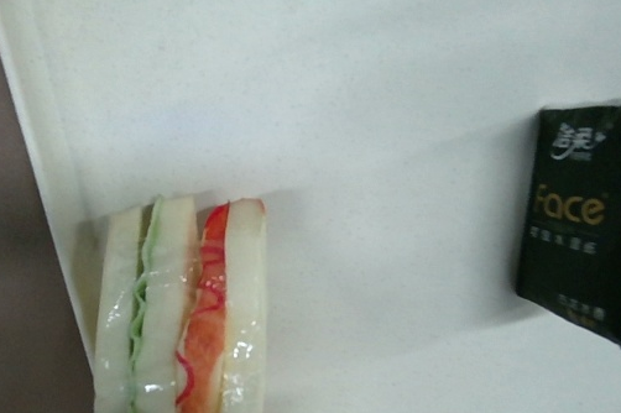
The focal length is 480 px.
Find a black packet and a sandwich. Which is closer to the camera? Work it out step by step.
Black packet: at (580, 219), depth ~ 16.2 cm
Sandwich: at (179, 378), depth ~ 11.5 cm
Depths: 11.5 < 16.2
Answer: sandwich
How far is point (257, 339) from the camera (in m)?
0.12
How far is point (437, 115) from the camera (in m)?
0.18
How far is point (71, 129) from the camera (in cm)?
16.9
